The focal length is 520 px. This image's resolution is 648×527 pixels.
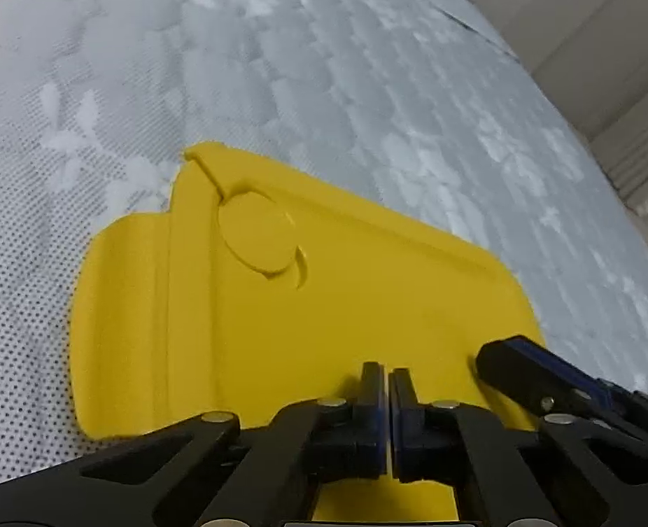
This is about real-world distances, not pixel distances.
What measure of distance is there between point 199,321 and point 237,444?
1.88 inches

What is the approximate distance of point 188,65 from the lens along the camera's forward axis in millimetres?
315

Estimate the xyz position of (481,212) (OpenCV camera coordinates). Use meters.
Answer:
(0.135, -0.044, 0.436)

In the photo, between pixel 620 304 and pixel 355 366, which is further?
pixel 620 304

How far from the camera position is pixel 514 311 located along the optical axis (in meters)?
0.24

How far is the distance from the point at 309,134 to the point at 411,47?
347 millimetres

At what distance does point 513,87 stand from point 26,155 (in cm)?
83.7

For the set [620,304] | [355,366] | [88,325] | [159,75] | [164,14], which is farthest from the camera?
[620,304]

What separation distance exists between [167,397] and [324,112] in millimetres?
302

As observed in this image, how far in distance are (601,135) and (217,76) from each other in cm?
168.2

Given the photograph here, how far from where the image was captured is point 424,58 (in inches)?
24.35

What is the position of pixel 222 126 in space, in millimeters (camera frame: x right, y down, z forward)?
(-61, -80, 299)

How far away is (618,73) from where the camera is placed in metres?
1.45

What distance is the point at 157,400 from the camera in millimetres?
115

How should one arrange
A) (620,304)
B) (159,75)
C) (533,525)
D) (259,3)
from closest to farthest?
1. (533,525)
2. (159,75)
3. (259,3)
4. (620,304)

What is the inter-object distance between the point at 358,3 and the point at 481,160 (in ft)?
0.90

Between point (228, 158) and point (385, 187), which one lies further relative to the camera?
point (385, 187)

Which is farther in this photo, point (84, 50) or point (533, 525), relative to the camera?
point (84, 50)

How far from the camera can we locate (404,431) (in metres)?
0.11

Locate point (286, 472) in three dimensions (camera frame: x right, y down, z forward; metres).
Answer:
(-0.006, 0.033, 0.079)

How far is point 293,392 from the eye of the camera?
147 mm

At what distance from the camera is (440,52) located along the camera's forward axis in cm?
69.1

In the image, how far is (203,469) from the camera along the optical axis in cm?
8.0
